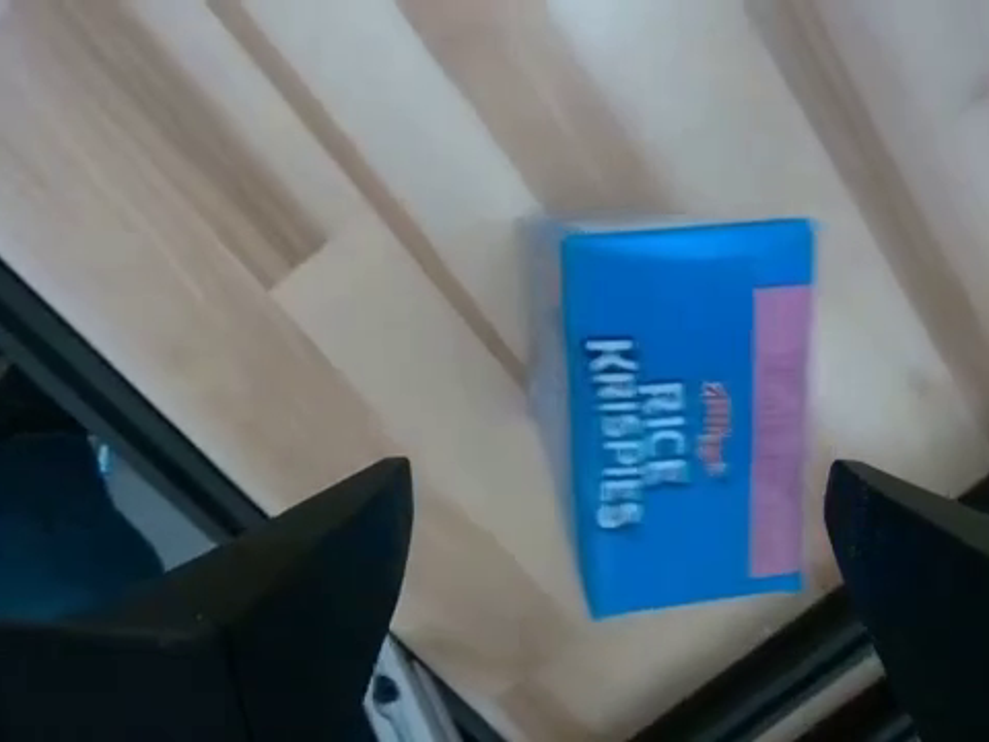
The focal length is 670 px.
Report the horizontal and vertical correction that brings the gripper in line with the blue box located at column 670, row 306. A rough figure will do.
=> 0 inches to the right, 1 inch up.
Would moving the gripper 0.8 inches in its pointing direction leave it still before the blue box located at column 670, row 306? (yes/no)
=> No.
